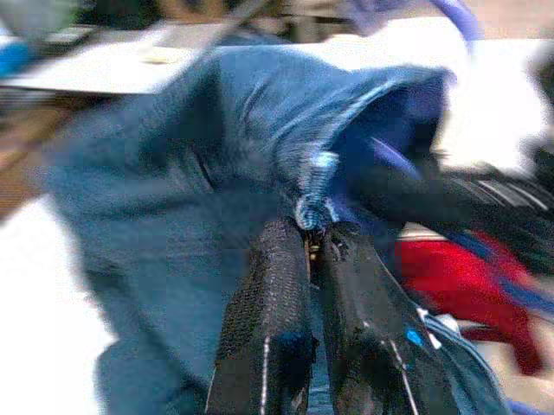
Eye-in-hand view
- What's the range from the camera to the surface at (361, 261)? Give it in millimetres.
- Approximately 71 mm.
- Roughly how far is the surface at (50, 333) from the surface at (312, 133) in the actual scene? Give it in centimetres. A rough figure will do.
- My estimate is 41 cm.
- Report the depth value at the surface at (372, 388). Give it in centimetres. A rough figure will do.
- Roughly 6 cm.
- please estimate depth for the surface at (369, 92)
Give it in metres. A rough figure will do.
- Its depth is about 0.11 m.
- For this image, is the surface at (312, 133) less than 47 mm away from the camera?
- No.
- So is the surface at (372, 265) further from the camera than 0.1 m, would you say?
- No.
